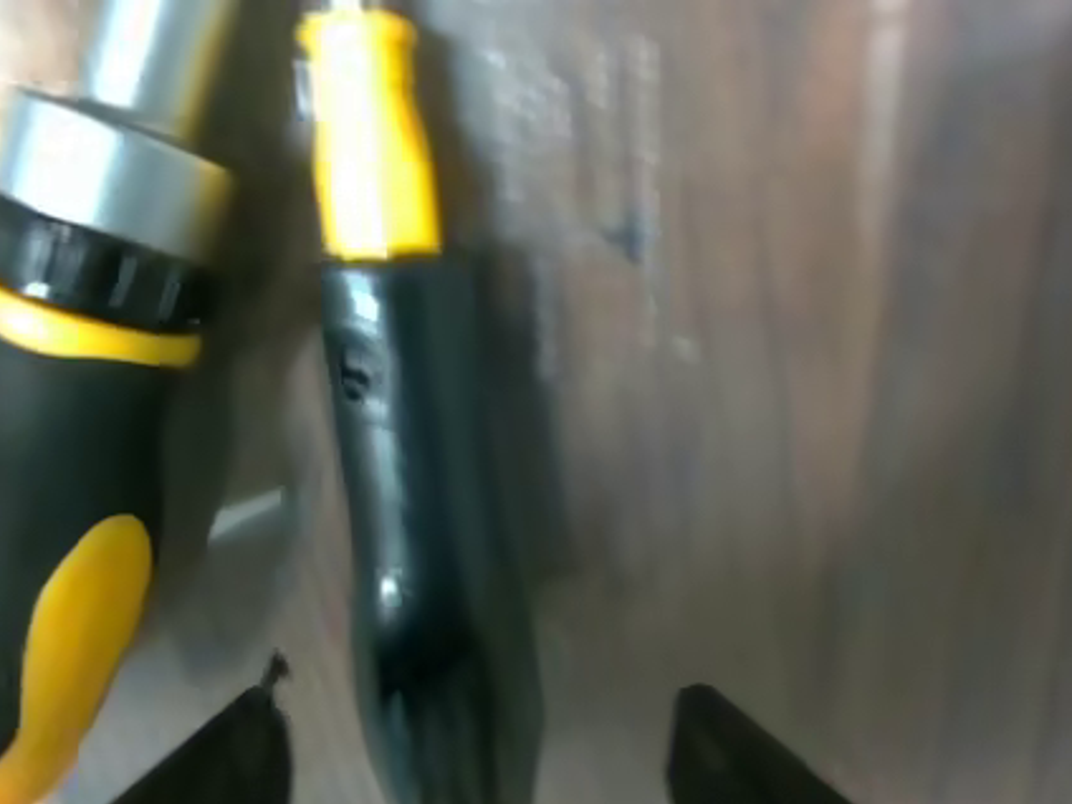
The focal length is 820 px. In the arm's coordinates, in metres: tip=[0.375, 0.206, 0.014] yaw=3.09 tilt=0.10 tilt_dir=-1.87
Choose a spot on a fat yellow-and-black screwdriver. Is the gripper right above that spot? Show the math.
Fat yellow-and-black screwdriver: at (6, 582)
Spot straight below the gripper: (473, 731)
Gap right in the picture ≈ -0.047 m
Gap up in the picture ≈ 0.025 m
Picture right, in the arm's axes = (cos(yaw), sin(yaw)) = (cos(3.09), sin(3.09)) = (-0.999, 0.052)
Picture up, in the arm's axes = (-sin(yaw), cos(yaw)) = (-0.052, -0.999)
Move = gap right * picture right + gap up * picture up = -0.047 * (-0.999, 0.052) + 0.025 * (-0.052, -0.999) = (0.046, -0.027) m
Goal = tip + move = (0.375, 0.206) + (0.046, -0.027) = (0.421, 0.179) m
Length of the move = sqrt(0.046^2 + (-0.027)^2) = 0.053 m
Lined up (within 0.02 m)? 0.053 >= 0.02, so no
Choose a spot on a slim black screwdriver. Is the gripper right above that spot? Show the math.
Slim black screwdriver: at (410, 509)
Spot straight below the gripper: (473, 731)
Gap right in the picture ≈ -0.007 m
Gap up in the picture ≈ 0.029 m
Picture right, in the arm's axes = (cos(yaw), sin(yaw)) = (cos(3.09), sin(3.09)) = (-0.999, 0.052)
Picture up, in the arm's axes = (-sin(yaw), cos(yaw)) = (-0.052, -0.999)
Move = gap right * picture right + gap up * picture up = -0.007 * (-0.999, 0.052) + 0.029 * (-0.052, -0.999) = (0.005, -0.029) m
Goal = tip + move = (0.375, 0.206) + (0.005, -0.029) = (0.380, 0.177) m
Length of the move = sqrt(0.005^2 + (-0.029)^2) = 0.029 m
Lined up (within 0.02 m)? 0.029 >= 0.02, so no
